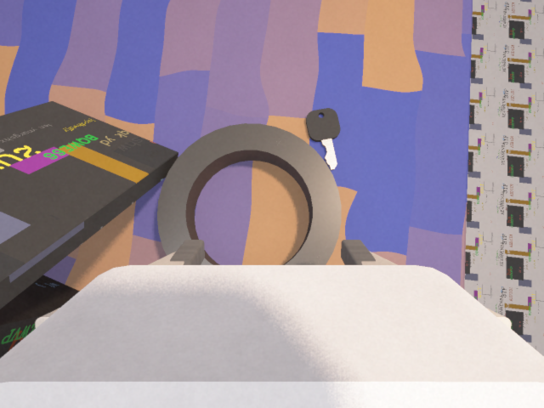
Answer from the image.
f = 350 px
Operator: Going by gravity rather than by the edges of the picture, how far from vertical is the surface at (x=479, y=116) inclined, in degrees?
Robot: Roughly 90°.
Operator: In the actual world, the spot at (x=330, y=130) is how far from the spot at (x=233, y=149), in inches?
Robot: Roughly 2.7 inches.
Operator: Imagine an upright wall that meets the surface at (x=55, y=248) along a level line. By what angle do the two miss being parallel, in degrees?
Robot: Roughly 0°.
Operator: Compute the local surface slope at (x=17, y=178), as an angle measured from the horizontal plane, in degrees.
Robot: Roughly 50°.
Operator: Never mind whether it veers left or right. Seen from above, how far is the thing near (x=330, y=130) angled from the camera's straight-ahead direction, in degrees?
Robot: Roughly 7°.
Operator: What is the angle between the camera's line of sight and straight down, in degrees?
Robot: Roughly 9°.
